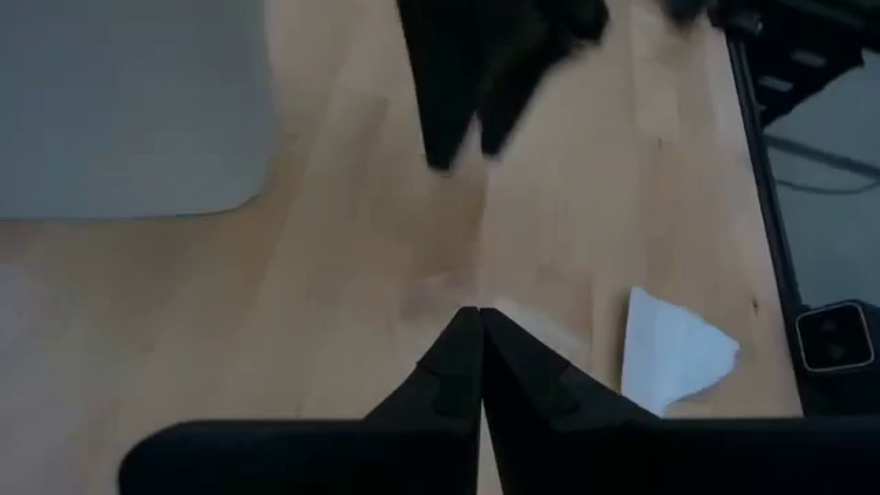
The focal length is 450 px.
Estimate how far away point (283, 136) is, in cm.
30.7
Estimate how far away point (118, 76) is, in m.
0.175
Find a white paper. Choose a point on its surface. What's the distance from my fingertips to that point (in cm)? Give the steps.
Where the fingertips would meet: at (484, 329), depth ≈ 11.0 cm
White paper: at (679, 352), depth ≈ 29.6 cm
Forward = object depth - fingertip depth = 29.6 - 11.0 = 18.6 cm
Right of the fingertips ≈ 14.8 cm
Down from the fingertips ≈ 4.9 cm
Distance = √(forward² + right² + down²) = √(18.6² + 14.8² + 4.9²) = 24.3 cm
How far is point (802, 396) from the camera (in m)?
0.306
